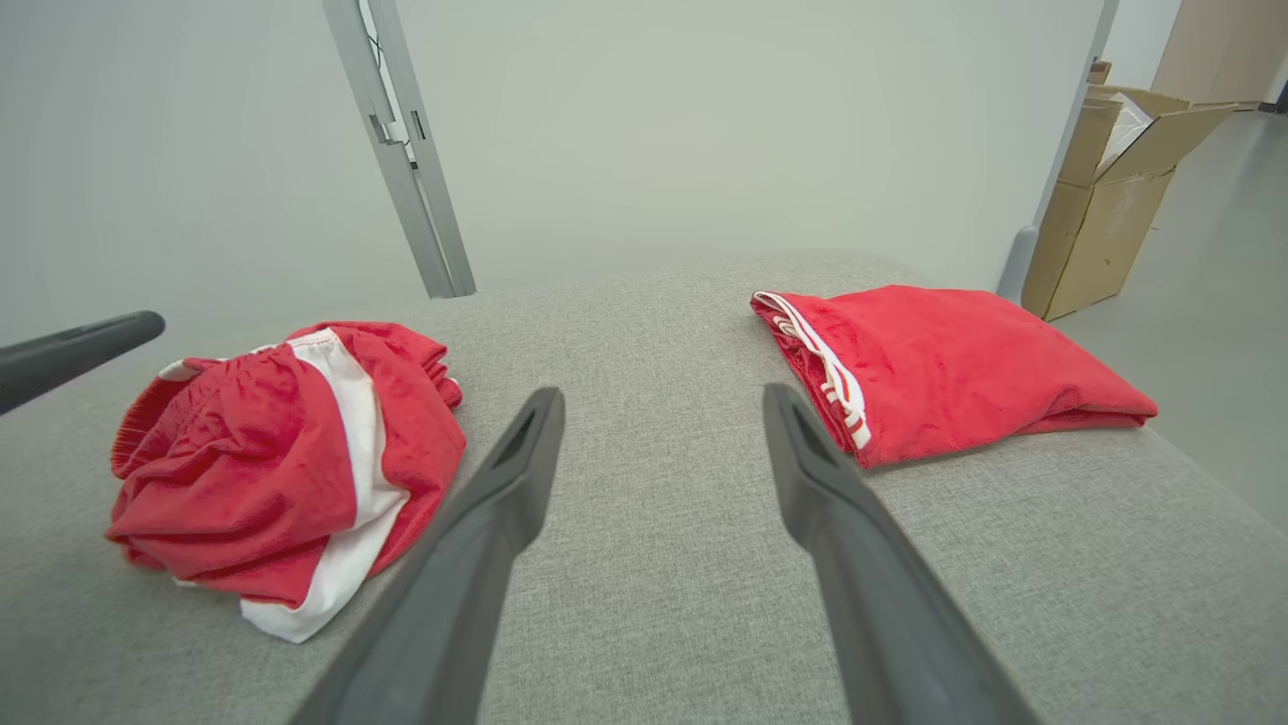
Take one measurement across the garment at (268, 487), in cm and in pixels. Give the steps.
Actual size ~ 13.4 cm
Opposite edges: (216, 589), (355, 322)
Apparent size = sqrt((355 - 216)**2 + (589 - 322)**2) = 301 px
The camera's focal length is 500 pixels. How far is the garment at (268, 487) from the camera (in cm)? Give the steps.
Distance from the camera = focal length * actual size / apparent size = 500 * 13.4 / 301 = 22.3 cm
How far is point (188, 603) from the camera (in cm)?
22.0
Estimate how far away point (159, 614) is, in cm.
21.6
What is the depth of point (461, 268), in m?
0.76
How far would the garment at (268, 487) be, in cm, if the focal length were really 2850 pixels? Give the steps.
Distance from the camera = focal length * actual size / apparent size = 2850 * 13.4 / 301 = 126.9 cm
